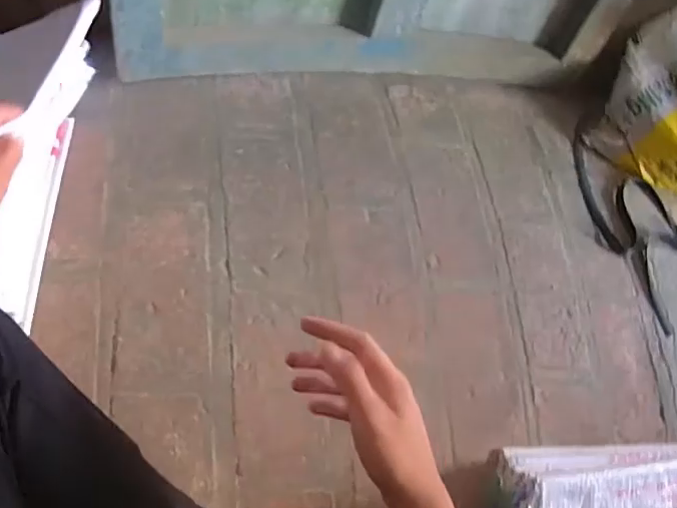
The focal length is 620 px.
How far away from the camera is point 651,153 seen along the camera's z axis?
0.94m

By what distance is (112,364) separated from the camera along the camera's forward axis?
633 mm

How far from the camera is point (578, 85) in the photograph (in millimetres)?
1026

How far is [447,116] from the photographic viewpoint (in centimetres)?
94.8

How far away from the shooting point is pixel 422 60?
91.7cm
